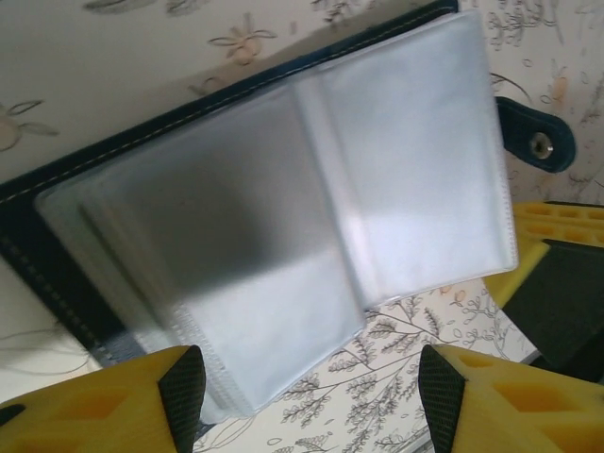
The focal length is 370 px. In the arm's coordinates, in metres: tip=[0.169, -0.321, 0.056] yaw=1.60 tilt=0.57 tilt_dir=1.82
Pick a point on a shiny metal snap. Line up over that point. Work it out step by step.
Shiny metal snap: pixel (542, 148)
Going straight down, the gripper lands at: (256, 304)
Gap right in the picture: about 0.103 m
Gap up in the picture: about 0.045 m
Picture right, in the arm's axes = (cos(yaw), sin(yaw)) = (cos(1.60), sin(1.60)) = (-0.029, 1.000)
Picture up, in the arm's axes = (-sin(yaw), cos(yaw)) = (-1.000, -0.029)
Move = gap right * picture right + gap up * picture up = 0.103 * (-0.029, 1.000) + 0.045 * (-1.000, -0.029) = (-0.048, 0.102) m
Target = tip + move = (0.169, -0.321) + (-0.048, 0.102) = (0.121, -0.219) m
Length of the move = sqrt((-0.048)^2 + 0.102^2) = 0.113 m
Lined up before the move (within 0.02 m)? 0.113 >= 0.02, so no
